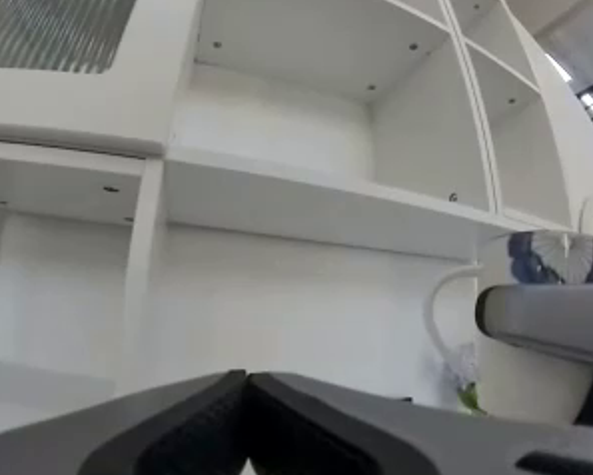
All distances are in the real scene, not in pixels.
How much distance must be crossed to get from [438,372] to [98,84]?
74.3 cm

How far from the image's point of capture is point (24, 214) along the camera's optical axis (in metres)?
0.350

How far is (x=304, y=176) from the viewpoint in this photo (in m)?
0.273

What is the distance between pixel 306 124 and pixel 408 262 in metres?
0.346

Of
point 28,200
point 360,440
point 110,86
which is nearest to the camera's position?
point 360,440

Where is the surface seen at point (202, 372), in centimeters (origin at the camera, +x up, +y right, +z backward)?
(-20.9, -13.9, -42.5)

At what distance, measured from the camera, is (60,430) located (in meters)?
0.054

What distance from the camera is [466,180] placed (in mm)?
409

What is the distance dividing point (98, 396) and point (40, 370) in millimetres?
96

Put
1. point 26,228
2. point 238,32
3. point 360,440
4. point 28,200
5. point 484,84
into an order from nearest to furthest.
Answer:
point 360,440
point 28,200
point 26,228
point 238,32
point 484,84

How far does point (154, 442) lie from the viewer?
0.058 m

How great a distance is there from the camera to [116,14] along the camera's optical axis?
0.214 metres

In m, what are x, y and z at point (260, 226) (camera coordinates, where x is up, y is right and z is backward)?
(0.016, -0.053, -0.446)

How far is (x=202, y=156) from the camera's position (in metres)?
0.238

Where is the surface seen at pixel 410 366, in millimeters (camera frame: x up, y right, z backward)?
(-258, 233, -577)

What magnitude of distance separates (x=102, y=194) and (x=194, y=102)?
0.307m

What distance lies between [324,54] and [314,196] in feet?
1.143

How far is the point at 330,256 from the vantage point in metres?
0.546

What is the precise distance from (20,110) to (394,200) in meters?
0.356

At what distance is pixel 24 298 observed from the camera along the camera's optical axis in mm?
334

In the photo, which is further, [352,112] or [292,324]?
[352,112]

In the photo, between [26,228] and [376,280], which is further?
[376,280]

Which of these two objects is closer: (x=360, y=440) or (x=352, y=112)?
(x=360, y=440)
